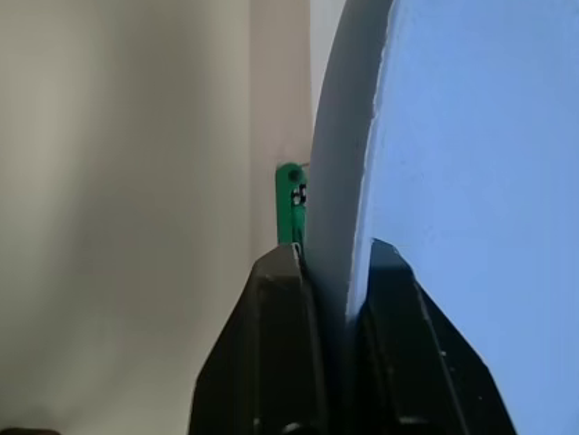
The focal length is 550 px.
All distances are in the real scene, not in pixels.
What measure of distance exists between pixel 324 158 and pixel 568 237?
12.5 centimetres

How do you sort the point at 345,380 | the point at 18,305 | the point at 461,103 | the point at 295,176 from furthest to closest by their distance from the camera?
the point at 295,176 → the point at 18,305 → the point at 461,103 → the point at 345,380

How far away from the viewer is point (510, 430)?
0.203 feet

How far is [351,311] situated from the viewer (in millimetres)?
70

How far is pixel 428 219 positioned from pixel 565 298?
0.076 meters

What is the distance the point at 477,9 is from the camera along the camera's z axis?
0.433 feet

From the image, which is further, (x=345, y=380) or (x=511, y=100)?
(x=511, y=100)

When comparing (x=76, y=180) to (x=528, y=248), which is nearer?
(x=528, y=248)

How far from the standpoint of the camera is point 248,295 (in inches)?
2.83

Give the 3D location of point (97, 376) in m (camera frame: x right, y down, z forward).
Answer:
(-0.090, 0.075, 0.251)

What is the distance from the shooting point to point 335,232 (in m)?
0.073

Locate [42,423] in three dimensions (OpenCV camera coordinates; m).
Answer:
(-0.102, 0.085, 0.218)

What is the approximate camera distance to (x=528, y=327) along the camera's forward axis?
15.8cm

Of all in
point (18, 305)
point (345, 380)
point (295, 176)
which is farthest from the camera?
point (295, 176)

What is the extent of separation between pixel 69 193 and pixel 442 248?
0.188 metres

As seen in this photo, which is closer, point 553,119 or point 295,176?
point 553,119

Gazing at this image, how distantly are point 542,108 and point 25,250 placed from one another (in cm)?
19.7

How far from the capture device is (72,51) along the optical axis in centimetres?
26.9

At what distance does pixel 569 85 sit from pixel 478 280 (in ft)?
0.240

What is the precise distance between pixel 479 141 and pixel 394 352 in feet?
0.284

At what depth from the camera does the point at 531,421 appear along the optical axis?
0.524 ft

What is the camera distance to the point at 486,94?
0.453ft

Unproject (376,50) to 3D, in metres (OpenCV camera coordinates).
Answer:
(0.011, -0.022, 0.072)
